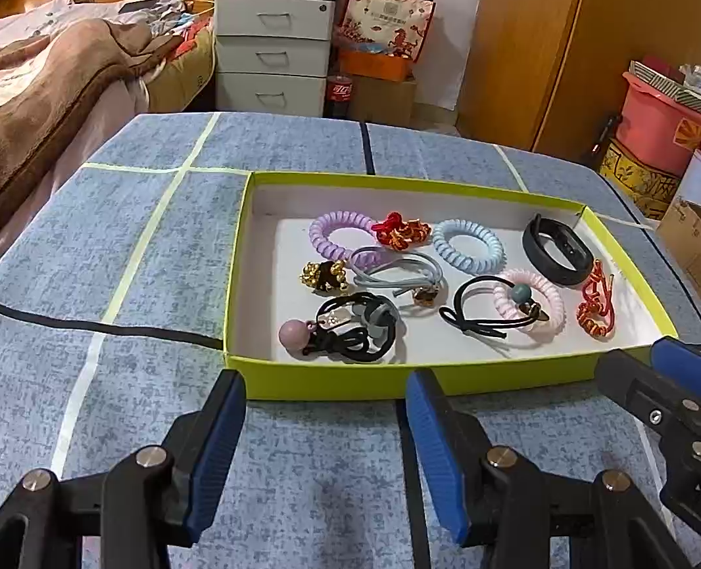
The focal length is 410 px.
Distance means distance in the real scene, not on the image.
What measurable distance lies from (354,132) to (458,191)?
0.505 feet

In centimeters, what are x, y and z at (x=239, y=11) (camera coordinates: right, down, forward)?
(-33.7, -86.3, 103.0)

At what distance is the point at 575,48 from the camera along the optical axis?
0.817 metres

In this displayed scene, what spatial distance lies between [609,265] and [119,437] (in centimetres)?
34.5

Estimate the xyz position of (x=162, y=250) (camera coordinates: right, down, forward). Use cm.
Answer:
(-11.7, -2.1, 23.4)

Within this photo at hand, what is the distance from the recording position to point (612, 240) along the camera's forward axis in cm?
27.4

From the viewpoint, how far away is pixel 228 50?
44.41 inches

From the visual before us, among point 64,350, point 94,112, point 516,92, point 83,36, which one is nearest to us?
point 64,350

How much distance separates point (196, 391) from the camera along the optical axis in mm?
173

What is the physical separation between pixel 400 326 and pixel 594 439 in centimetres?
13.2

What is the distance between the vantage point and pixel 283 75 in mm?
1221

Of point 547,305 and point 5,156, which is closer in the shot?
point 547,305

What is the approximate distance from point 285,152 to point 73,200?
0.614 ft

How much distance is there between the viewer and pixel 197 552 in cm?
12.4

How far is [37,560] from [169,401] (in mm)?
131

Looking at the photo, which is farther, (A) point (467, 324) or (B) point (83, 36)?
(B) point (83, 36)

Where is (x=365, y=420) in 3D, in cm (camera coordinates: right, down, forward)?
(0.7, 6.3, 18.0)

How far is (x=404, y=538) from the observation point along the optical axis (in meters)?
0.141

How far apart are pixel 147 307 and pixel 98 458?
90mm

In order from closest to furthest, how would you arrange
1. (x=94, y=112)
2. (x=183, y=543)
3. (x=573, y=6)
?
1. (x=183, y=543)
2. (x=94, y=112)
3. (x=573, y=6)

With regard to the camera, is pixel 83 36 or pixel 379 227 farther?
pixel 83 36

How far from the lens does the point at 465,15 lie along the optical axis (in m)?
1.436

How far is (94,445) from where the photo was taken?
0.467ft
